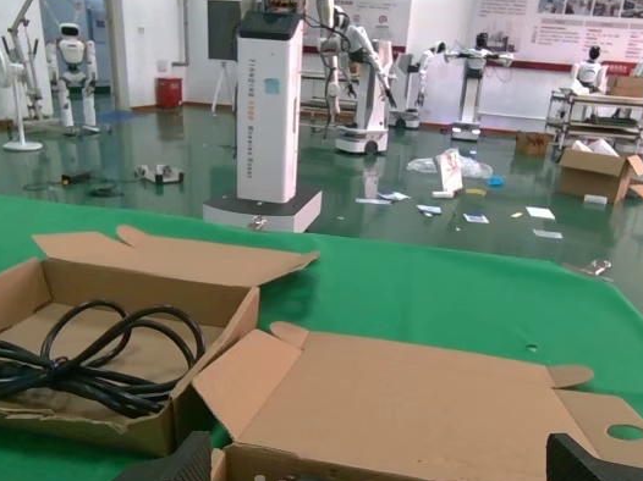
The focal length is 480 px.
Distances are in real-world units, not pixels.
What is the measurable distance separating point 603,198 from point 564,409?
15.445ft

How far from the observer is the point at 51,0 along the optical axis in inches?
217.22

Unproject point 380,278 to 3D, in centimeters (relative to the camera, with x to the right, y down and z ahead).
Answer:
(8.0, 5.2, 64.5)

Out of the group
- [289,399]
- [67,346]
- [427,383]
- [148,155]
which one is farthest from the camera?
[148,155]

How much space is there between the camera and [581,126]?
600.7 centimetres

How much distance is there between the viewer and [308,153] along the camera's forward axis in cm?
549.8

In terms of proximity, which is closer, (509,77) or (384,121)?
(384,121)

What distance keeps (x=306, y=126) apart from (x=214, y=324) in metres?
6.579

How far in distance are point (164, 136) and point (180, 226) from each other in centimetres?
541.3

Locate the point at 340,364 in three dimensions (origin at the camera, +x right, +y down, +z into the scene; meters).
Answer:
(0.017, 0.111, 0.429)

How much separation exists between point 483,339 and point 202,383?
0.319m

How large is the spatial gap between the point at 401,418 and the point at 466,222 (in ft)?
10.917

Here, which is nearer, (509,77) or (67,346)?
(67,346)

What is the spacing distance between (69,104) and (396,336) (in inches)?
235.47

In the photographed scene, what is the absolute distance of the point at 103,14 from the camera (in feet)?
21.275

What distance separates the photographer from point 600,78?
6004mm

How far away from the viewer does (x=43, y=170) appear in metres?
4.253

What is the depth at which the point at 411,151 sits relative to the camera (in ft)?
19.301

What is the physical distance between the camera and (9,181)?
12.797 feet

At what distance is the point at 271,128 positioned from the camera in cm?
254.2

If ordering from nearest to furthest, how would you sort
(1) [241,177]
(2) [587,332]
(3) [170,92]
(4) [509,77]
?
(2) [587,332], (1) [241,177], (4) [509,77], (3) [170,92]

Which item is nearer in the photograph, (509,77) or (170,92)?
(509,77)

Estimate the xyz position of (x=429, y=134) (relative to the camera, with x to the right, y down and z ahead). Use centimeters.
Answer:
(160.1, -156.2, 702.9)
